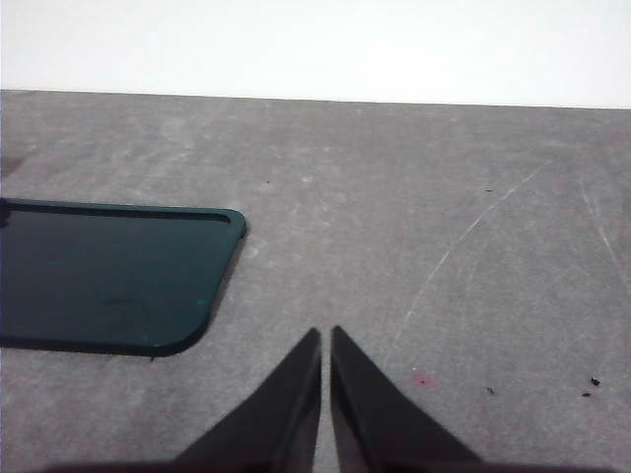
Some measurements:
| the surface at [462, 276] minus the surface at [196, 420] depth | 4.0 inches |
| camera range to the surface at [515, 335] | 11.1 inches |
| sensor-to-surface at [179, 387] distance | 9.7 inches |
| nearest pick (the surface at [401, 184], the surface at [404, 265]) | the surface at [404, 265] |
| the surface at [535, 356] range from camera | 10.6 inches |
